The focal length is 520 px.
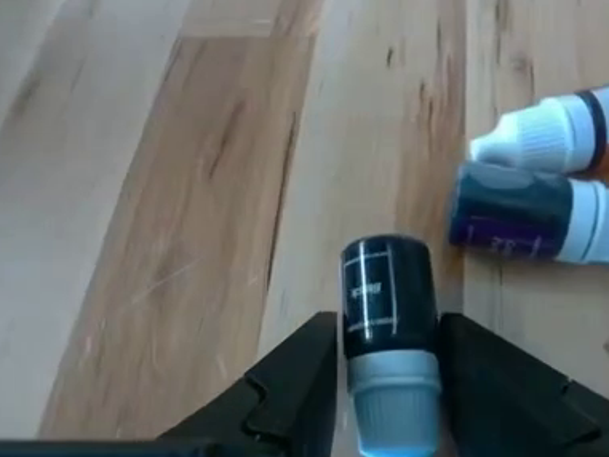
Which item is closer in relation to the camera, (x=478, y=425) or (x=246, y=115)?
(x=478, y=425)

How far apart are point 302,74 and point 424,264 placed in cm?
7.6

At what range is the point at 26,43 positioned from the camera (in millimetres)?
178

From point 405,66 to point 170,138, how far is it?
2.74 inches

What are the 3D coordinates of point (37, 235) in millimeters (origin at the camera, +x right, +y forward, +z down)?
(-69, 140, 2)

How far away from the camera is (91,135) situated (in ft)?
0.506

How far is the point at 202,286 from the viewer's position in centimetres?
12.5

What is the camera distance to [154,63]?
0.165 m

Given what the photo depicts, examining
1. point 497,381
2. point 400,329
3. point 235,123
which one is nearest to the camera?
point 497,381

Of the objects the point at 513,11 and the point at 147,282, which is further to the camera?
the point at 513,11

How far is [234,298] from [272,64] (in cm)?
7.4

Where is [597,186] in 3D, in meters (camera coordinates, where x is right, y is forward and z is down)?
(0.062, 0.104, -0.009)

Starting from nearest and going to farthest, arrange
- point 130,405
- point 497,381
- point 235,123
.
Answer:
point 497,381 → point 130,405 → point 235,123

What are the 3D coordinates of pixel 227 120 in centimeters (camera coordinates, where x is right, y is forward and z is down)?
(-2.1, 14.9, -3.0)

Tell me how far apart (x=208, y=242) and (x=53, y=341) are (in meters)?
0.042

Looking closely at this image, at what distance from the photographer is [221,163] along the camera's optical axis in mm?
142

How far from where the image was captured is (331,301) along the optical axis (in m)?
0.118

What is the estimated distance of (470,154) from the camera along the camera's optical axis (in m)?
0.131

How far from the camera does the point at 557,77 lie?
0.138 metres

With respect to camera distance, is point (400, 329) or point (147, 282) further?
point (147, 282)

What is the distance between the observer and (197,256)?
0.129 meters

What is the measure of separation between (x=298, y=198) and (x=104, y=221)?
0.166 feet

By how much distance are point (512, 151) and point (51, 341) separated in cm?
11.5
